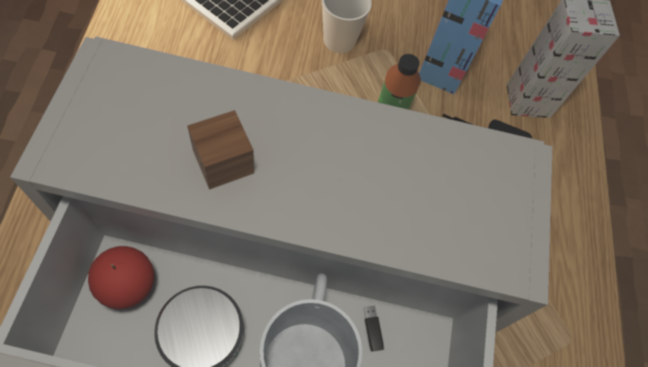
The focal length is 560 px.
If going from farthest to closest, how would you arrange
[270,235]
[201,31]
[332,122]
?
[201,31] → [332,122] → [270,235]

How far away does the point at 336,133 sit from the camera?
509 millimetres

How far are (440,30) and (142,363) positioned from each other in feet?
2.03

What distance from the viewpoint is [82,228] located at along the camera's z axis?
0.54 metres

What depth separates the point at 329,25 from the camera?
0.91m

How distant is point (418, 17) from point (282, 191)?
2.159 ft

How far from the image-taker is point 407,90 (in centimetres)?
83.2

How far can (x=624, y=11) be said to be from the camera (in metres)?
2.30

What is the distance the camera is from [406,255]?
1.518 ft

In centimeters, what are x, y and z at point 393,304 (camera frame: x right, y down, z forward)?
(7.5, 13.1, 59.9)

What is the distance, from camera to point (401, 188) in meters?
0.49

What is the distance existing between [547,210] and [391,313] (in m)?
0.20

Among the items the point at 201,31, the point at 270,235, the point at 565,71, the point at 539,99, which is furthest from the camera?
the point at 201,31

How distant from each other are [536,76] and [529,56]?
0.04m

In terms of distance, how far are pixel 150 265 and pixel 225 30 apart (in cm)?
52.2

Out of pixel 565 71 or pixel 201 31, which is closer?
pixel 565 71

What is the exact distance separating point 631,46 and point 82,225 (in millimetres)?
2295

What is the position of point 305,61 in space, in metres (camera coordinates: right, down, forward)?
(-0.032, -0.208, 0.950)

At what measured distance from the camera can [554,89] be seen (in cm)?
87.3

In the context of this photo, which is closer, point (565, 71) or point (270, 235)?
point (270, 235)

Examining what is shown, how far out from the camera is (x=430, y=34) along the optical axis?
1.00 m

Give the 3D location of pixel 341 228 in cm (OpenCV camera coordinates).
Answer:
(1.4, 3.8, 46.8)
